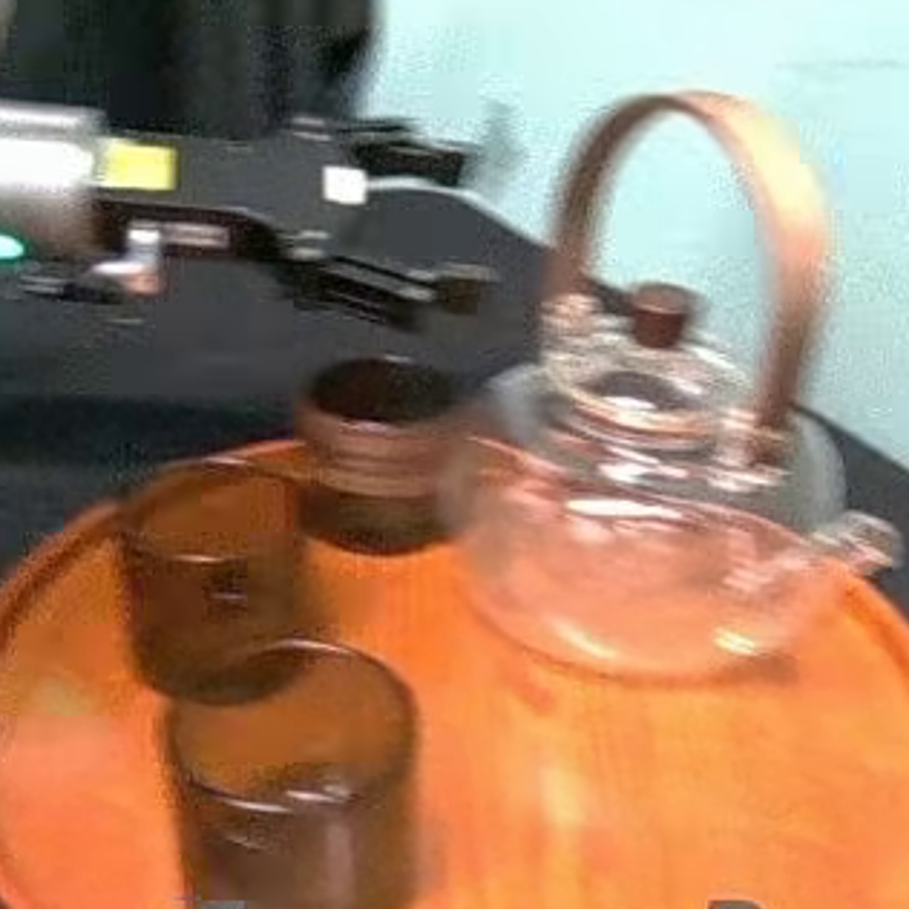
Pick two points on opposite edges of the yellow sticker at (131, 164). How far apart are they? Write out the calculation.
Actual span ≈ 2.6 cm
Opposite edges: (103, 163), (174, 167)
Apparent span = √((174 − 103)² + (167 − 163)²) = 71 px
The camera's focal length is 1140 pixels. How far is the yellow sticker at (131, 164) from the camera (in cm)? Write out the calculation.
Distance from the camera = focal length × actual span ÷ apparent span = 1140 × 2.6 ÷ 71 = 41.7 cm
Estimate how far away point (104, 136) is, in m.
0.42
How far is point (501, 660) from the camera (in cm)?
40.4
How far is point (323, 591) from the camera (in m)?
0.44
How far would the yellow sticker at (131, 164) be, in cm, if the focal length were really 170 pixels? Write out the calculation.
Distance from the camera = focal length × actual span ÷ apparent span = 170 × 2.6 ÷ 71 = 6.2 cm
